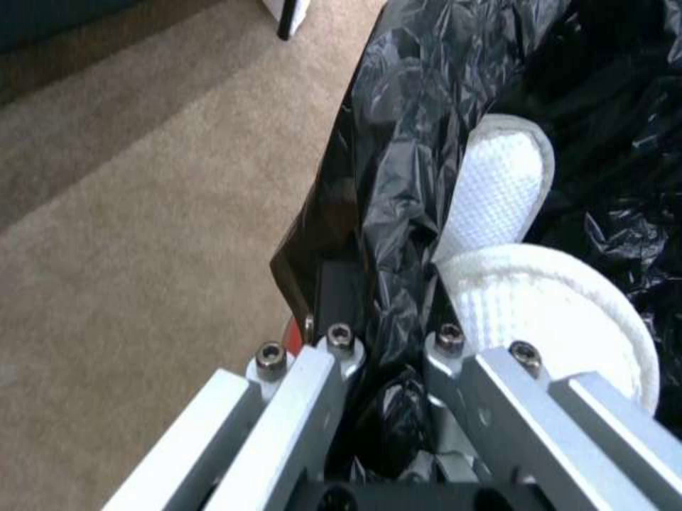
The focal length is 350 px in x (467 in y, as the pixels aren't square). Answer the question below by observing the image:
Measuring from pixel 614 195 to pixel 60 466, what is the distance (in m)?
0.498

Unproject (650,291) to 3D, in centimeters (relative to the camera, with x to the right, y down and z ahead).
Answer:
(16.7, 1.5, 18.6)

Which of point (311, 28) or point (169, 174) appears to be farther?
point (311, 28)

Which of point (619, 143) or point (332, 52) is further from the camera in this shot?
point (332, 52)

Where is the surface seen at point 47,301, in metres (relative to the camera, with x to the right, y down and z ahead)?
(-0.333, 0.041, 0.392)

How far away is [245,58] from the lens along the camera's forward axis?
0.673m

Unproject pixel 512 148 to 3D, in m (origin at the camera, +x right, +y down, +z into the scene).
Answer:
(0.079, -0.036, 0.160)

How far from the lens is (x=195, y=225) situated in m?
0.503

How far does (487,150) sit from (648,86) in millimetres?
78

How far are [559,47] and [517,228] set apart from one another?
0.210 feet

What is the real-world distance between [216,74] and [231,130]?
0.320 feet

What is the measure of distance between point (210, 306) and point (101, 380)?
135 millimetres

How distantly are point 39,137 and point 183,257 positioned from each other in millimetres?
217

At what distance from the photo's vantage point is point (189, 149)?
0.546 meters

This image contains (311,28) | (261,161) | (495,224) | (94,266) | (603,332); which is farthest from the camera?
(311,28)

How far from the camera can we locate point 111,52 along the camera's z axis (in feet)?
1.800

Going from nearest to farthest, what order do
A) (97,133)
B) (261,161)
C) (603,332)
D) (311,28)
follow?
(603,332) → (97,133) → (261,161) → (311,28)

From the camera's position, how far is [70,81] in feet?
1.644

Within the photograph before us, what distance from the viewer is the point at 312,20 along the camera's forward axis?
0.803 meters

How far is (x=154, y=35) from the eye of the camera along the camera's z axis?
0.600 meters

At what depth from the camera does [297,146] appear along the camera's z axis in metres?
0.646

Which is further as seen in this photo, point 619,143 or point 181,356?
point 181,356

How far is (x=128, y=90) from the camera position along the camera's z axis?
0.538 m
